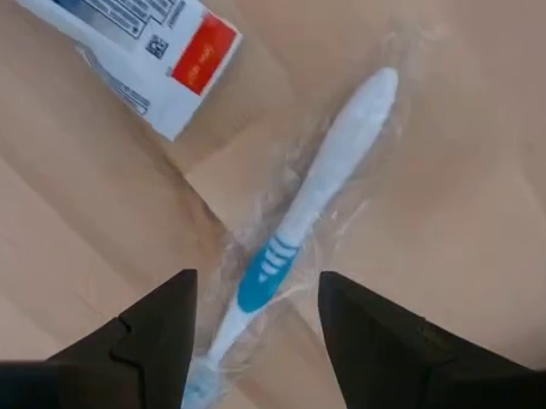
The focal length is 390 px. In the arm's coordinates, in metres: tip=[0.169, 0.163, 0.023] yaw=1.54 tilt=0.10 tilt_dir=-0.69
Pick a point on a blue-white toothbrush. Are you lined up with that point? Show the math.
Blue-white toothbrush: at (309, 205)
Going straight down, the gripper lands at: (263, 226)
Error right in the image ≈ 0.016 m
Error up in the image ≈ 0.010 m
Image right, in the arm's axes = (cos(yaw), sin(yaw)) = (cos(1.54), sin(1.54)) = (0.031, 1.000)
Image up, in the arm's axes = (-sin(yaw), cos(yaw)) = (-1.000, 0.031)
Move = error right * image right + error up * image up = 0.016 * (0.031, 1.000) + 0.010 * (-1.000, 0.031) = (-0.010, 0.016) m
Target = tip + move = (0.169, 0.163) + (-0.010, 0.016) = (0.159, 0.179) m
Distance to move = sqrt((-0.010)^2 + 0.016^2) = 0.019 m
Lined up (within 0.02 m)? 0.019 < 0.02, so yes
